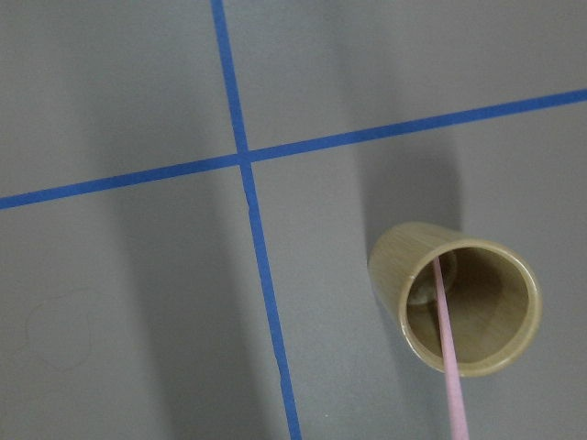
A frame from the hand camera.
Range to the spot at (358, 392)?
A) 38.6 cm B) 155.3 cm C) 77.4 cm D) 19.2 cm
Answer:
A
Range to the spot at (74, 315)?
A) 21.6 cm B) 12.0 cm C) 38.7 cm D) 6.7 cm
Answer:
C
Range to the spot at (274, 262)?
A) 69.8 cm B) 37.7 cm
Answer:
B
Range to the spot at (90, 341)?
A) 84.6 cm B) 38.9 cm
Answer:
B
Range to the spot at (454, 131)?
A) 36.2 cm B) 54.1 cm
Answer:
A
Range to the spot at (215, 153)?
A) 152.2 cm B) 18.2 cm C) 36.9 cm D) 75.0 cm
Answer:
C
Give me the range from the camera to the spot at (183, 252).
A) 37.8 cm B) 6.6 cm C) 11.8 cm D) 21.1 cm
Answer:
A
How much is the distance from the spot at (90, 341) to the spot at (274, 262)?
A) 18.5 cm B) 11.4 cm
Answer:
A
